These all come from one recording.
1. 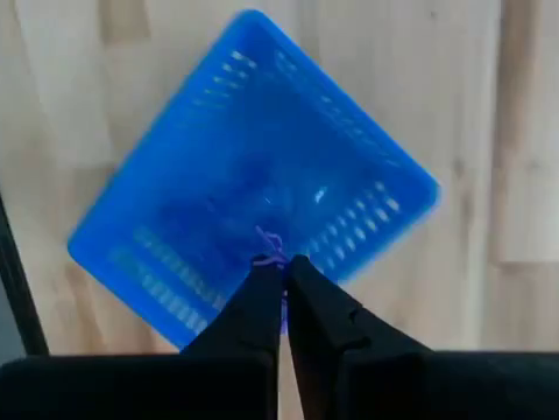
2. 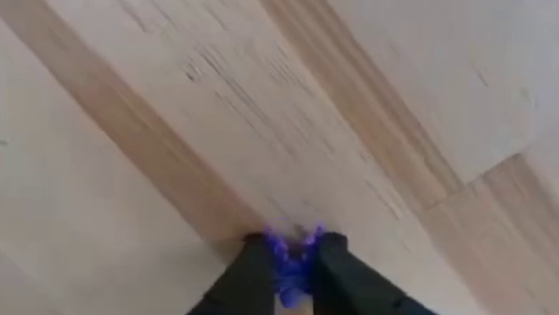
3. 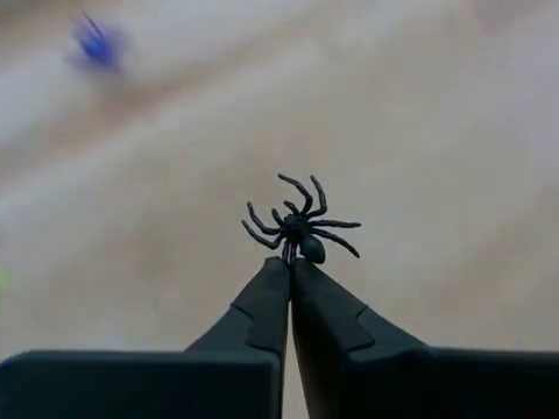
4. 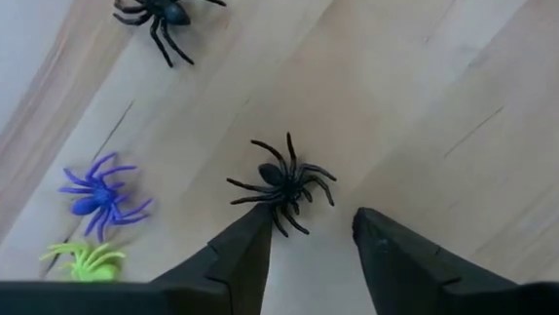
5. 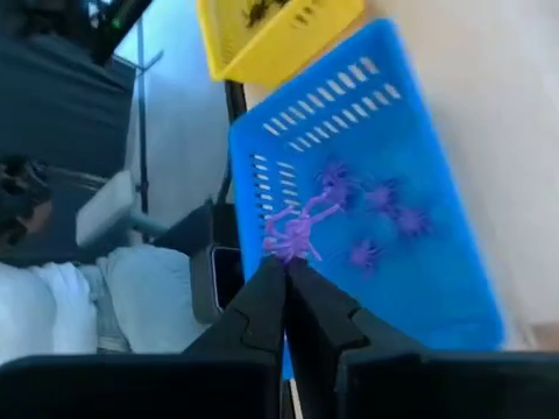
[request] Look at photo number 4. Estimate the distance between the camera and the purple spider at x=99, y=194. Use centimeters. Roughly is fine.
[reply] 11 cm
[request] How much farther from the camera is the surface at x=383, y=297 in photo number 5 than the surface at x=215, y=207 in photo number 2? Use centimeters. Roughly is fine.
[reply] 12 cm
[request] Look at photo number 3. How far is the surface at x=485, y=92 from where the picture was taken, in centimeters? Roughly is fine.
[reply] 22 cm
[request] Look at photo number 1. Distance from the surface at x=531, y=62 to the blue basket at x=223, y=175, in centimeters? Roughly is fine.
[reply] 17 cm
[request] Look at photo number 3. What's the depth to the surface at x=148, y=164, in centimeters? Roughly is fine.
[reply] 18 cm
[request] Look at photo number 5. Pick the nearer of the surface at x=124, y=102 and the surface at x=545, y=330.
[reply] the surface at x=545, y=330
